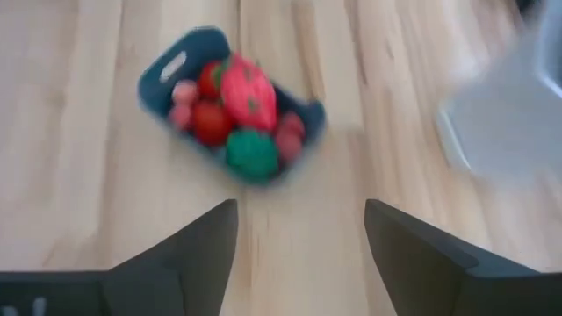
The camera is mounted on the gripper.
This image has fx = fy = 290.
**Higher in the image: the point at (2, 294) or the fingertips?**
the fingertips

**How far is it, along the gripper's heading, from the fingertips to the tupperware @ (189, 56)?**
7.5 inches

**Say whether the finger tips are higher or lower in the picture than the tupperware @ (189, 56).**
lower

